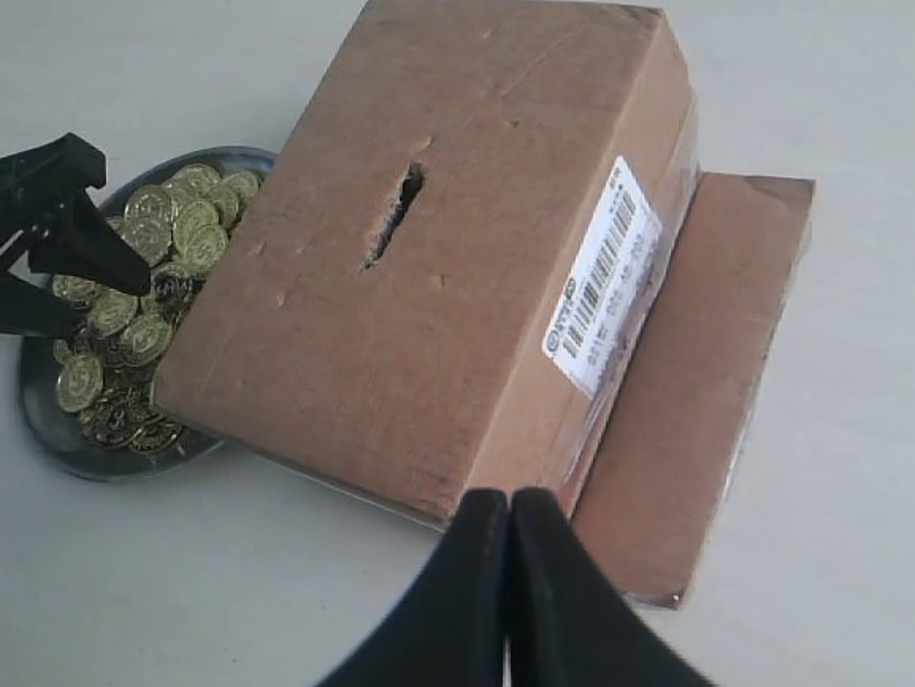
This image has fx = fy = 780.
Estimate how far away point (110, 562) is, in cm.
38.5
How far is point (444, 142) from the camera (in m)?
0.29
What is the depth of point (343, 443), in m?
0.25
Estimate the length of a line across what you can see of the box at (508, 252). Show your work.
True size ~ 15.6 cm
Edges: (278, 163), (648, 306)
Apparent size = sqrt((648 - 278)**2 + (306 - 163)**2) = 397 px
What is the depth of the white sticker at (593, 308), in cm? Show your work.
True size ~ 7.4 cm
Edges: (567, 375), (641, 191)
Apparent size = sqrt((641 - 567)**2 + (375 - 191)**2) = 198 px
Depth = focal length * true size / apparent size = 780 * 7.4 / 198 = 29.2 cm
